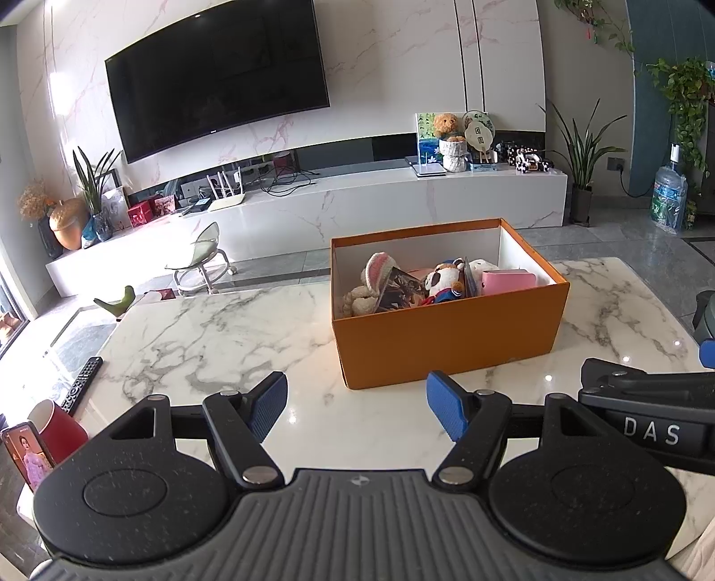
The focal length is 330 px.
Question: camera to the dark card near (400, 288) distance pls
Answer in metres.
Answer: 0.440 metres

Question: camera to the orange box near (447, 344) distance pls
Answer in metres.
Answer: 0.382 metres

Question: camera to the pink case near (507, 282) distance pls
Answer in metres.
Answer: 0.409 metres

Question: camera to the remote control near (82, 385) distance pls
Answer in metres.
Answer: 0.452 metres

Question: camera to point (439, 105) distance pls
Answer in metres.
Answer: 1.466 metres

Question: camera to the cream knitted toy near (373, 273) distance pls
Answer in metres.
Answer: 0.449 metres

